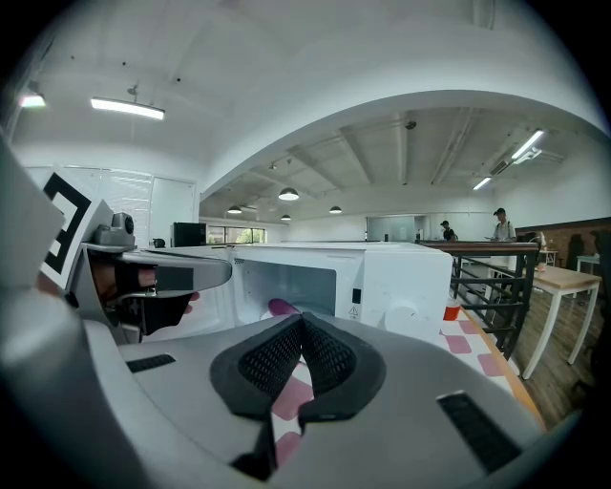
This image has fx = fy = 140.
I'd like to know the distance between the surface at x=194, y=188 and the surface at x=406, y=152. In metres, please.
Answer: 5.79
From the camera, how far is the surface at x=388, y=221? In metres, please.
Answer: 5.51
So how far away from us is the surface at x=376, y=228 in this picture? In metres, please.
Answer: 5.76
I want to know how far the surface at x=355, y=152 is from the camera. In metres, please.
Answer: 3.74
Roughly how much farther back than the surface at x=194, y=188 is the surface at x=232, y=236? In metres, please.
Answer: 3.62
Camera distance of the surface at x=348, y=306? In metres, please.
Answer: 0.21
